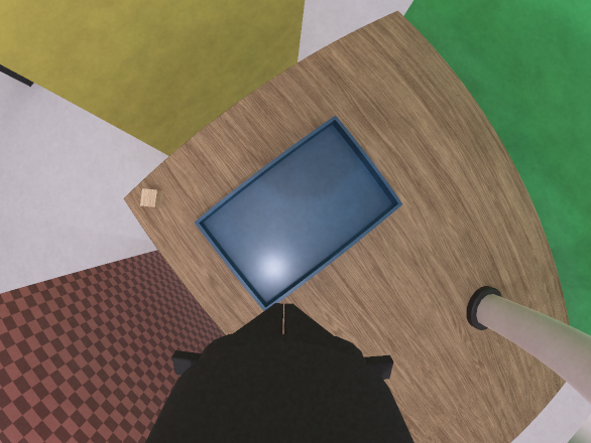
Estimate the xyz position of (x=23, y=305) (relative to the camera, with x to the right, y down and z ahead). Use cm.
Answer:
(-50.4, 15.3, 32.9)

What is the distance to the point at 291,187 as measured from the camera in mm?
443

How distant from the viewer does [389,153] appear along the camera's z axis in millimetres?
454

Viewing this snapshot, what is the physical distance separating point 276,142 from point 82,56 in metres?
0.439

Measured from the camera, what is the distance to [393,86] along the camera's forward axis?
45.4 cm

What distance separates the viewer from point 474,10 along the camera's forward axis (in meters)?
0.357

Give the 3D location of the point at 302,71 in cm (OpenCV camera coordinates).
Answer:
(1.3, -26.2, 44.5)

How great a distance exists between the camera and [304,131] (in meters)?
0.446

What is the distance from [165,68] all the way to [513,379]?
1208 mm

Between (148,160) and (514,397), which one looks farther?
(148,160)

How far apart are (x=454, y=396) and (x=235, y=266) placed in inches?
21.79

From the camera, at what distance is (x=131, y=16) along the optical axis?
380 mm

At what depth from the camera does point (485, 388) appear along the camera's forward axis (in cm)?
47.7

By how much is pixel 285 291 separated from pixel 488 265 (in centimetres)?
40.7

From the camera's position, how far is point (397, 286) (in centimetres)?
45.8

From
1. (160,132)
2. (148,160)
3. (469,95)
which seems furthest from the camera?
(148,160)

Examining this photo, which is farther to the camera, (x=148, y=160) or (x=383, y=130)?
(x=148, y=160)

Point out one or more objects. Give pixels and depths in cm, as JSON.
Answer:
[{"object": "tray", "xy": [299, 212], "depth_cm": 44.4}, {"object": "block", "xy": [151, 197], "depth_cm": 40.6}]
